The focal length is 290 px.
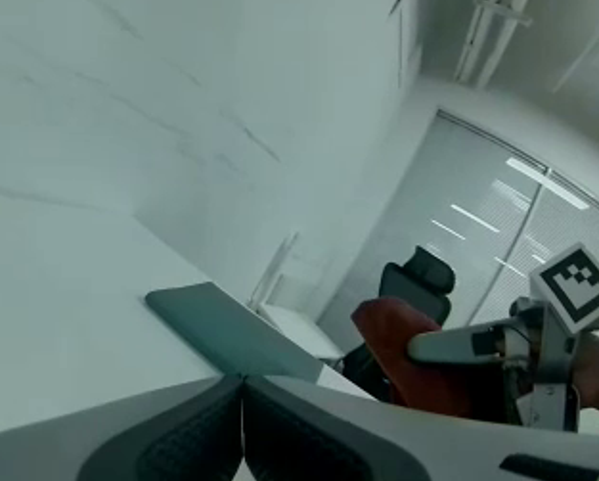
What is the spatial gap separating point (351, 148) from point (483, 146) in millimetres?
1522

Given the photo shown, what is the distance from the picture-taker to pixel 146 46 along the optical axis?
395 mm

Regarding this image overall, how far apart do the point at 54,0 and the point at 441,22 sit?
325.6cm

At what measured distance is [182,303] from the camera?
0.341 meters

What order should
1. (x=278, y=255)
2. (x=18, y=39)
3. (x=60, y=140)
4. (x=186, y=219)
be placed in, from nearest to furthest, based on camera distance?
1. (x=18, y=39)
2. (x=60, y=140)
3. (x=186, y=219)
4. (x=278, y=255)

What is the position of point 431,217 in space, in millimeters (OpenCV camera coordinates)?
(1164, -200, 2507)

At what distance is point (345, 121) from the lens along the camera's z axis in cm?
144.6

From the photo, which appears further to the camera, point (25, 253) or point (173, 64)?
point (173, 64)

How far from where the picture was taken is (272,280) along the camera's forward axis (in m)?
1.573

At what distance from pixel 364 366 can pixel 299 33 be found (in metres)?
1.319

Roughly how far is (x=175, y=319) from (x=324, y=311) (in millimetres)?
2473

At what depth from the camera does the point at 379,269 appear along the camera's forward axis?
2.588 meters

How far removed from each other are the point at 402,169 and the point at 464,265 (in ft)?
3.215

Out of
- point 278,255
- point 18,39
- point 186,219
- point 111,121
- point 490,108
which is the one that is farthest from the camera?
point 490,108

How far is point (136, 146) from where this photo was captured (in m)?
0.486

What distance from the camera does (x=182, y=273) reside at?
45.9 cm

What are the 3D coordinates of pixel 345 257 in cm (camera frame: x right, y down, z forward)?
(41.3, 15.3, 261.3)

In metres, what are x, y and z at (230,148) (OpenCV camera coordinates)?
(-0.185, -0.256, 0.760)

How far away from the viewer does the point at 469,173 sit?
2.440m

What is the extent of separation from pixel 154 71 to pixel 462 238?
2.620 meters

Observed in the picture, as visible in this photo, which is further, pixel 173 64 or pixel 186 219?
pixel 186 219

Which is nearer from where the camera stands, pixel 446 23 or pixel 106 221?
pixel 106 221

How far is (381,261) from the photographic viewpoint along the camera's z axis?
2.586 m
